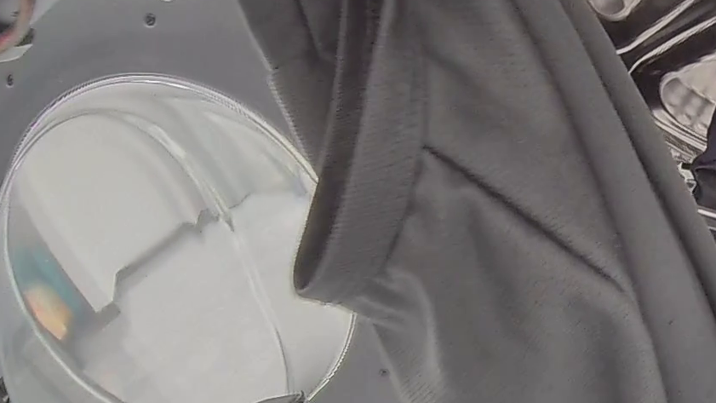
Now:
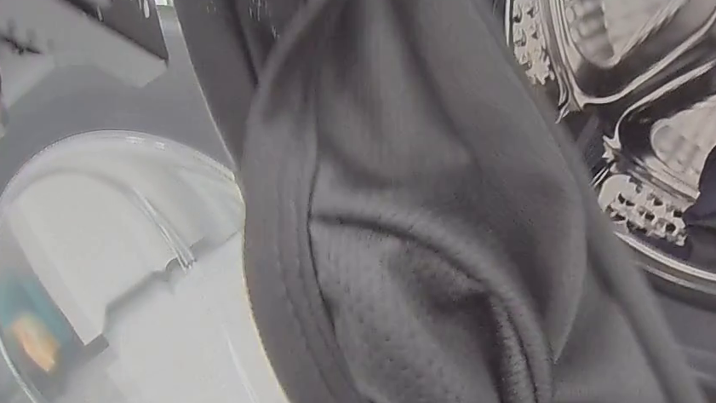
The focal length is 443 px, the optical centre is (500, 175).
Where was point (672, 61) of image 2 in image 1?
[681, 13]
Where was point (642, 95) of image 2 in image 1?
[651, 47]
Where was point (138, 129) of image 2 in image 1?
[160, 73]
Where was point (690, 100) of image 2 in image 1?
[699, 52]
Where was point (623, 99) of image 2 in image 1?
[633, 51]
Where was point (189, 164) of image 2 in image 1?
[211, 106]
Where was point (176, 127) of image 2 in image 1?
[198, 70]
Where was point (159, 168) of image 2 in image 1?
[181, 110]
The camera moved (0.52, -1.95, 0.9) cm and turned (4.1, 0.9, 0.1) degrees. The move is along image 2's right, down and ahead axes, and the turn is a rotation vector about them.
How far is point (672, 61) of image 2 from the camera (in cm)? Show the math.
In image 1: (681, 13)
Lens distortion: too large to triangulate
Estimated depth ≈ 45.2 cm
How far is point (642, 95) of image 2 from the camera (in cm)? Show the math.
In image 1: (651, 47)
Lens distortion: too large to triangulate
Estimated depth ≈ 50.5 cm
